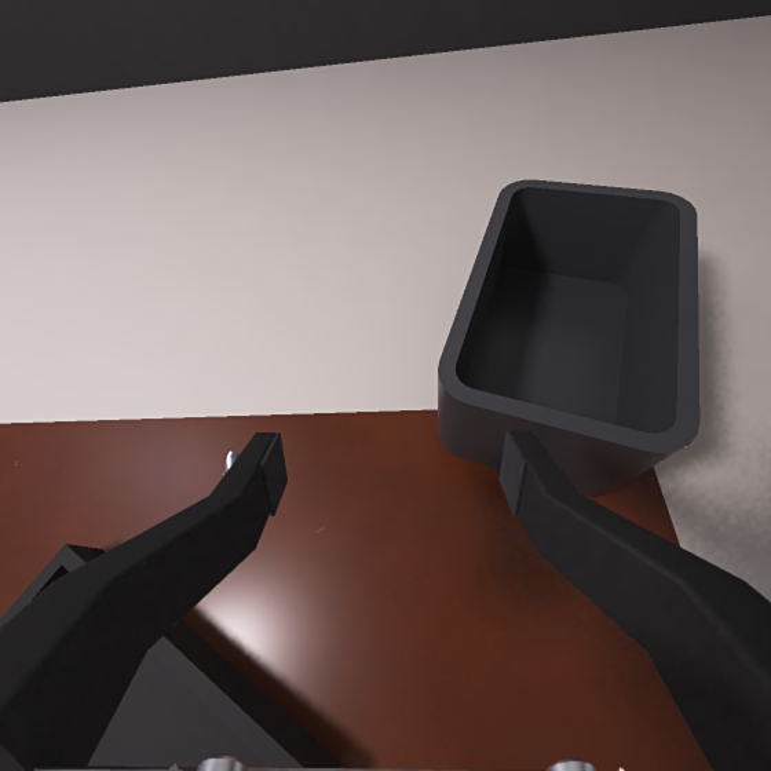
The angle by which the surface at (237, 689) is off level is 90°.
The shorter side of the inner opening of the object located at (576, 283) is 3.6 inches.
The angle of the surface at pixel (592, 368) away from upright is 90°.
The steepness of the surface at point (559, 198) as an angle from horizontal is 90°.
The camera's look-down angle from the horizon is 60°.
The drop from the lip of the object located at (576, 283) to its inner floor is 2.6 inches.
